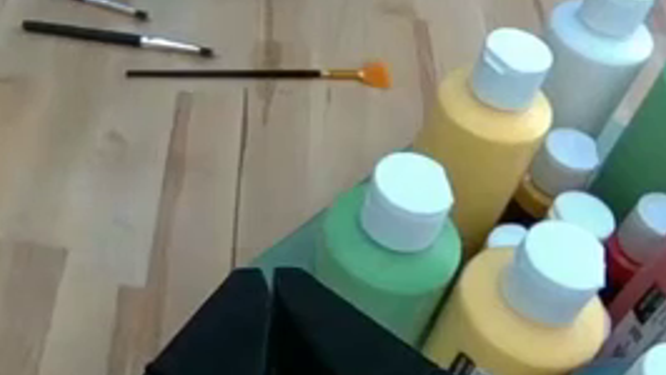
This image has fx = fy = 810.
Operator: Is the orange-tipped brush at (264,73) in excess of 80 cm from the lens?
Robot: No
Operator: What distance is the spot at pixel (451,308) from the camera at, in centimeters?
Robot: Roughly 29 cm
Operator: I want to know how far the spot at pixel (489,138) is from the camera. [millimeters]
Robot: Roughly 341 mm
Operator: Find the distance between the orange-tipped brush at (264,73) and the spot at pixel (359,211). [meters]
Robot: Roughly 0.28 m
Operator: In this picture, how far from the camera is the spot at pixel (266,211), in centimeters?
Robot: Roughly 47 cm
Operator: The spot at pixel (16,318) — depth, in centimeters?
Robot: Roughly 39 cm
